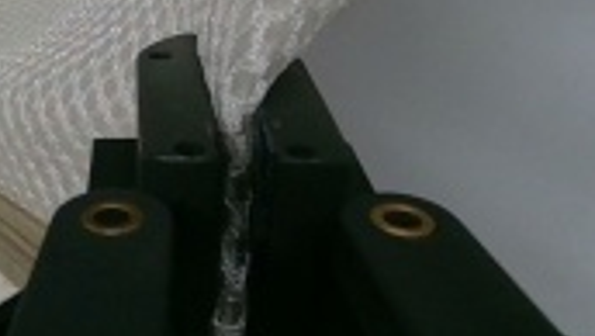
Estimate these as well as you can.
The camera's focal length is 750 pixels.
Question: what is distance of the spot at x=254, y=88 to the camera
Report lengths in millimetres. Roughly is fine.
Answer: 98mm, roughly.

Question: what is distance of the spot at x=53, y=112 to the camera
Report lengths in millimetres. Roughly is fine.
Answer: 153mm, roughly.

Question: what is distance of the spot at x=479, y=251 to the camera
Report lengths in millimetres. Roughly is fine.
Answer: 73mm, roughly.

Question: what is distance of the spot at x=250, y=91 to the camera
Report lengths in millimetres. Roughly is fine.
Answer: 98mm, roughly.

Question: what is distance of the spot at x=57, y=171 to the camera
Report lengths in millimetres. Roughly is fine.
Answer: 152mm, roughly.

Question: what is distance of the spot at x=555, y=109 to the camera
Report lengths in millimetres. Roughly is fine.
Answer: 199mm, roughly.

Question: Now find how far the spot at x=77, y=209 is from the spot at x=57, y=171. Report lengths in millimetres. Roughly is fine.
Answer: Somewhere around 84mm.

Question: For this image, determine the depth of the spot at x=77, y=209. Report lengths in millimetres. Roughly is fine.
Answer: About 73mm from the camera.

